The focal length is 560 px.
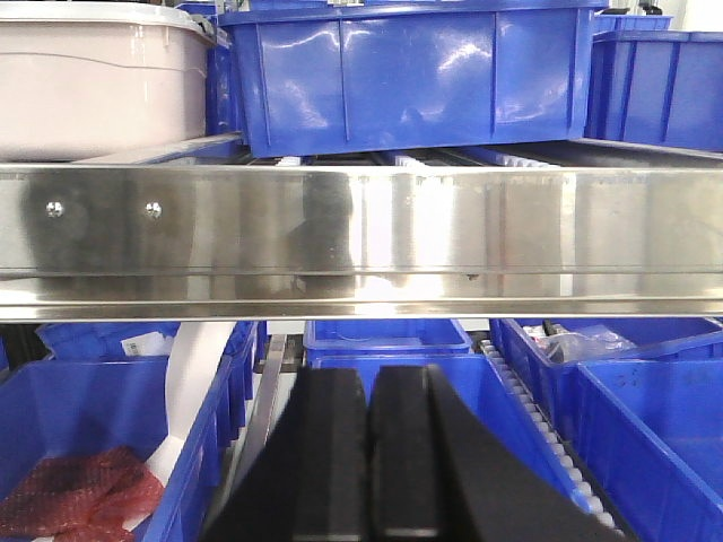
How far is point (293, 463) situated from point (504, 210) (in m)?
0.287

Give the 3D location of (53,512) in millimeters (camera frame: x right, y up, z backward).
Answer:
(-448, -378, -809)

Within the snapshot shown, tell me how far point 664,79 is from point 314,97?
489 mm

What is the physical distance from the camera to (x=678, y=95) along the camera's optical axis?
789 millimetres

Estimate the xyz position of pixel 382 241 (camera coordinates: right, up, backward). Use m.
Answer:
(0.010, 0.005, -0.349)

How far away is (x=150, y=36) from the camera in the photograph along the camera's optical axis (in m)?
0.544

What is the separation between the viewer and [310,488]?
7.8 cm

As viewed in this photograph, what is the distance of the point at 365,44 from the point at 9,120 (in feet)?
1.256

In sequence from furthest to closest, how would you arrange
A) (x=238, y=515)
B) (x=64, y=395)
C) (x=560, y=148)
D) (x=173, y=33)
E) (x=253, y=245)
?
(x=64, y=395)
(x=560, y=148)
(x=173, y=33)
(x=253, y=245)
(x=238, y=515)

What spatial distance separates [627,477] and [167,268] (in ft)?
2.429

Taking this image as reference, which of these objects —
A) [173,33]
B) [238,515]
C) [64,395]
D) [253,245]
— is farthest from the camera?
[64,395]

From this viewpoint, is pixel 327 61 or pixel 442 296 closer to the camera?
pixel 442 296

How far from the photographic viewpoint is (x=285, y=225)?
341mm

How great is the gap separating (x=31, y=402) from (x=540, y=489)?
1016 mm

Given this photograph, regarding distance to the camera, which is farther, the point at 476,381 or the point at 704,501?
the point at 476,381

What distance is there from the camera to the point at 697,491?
0.662m

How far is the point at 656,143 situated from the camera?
31.98 inches

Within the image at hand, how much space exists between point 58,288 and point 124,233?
0.185 ft

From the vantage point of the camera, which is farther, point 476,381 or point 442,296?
point 476,381

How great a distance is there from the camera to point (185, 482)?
666mm

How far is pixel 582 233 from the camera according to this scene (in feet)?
1.159

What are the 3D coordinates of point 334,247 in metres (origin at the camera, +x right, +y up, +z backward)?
(-0.019, 0.001, -0.347)

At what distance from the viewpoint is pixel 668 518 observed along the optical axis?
0.716 m
